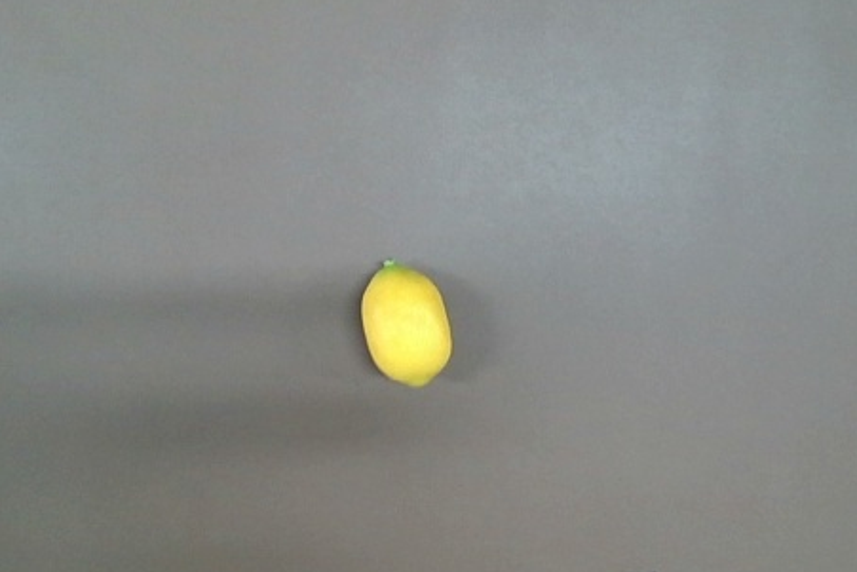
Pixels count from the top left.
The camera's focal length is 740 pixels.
Input: width of the lemon, in centimeters?
Output: 5.9 cm
Input: Where along the depth axis is the lemon, counting from the camera, in centimeters?
Output: 50.7 cm
Input: From the image, estimate how long the lemon really is. Use centimeters.
Output: 9.3 cm
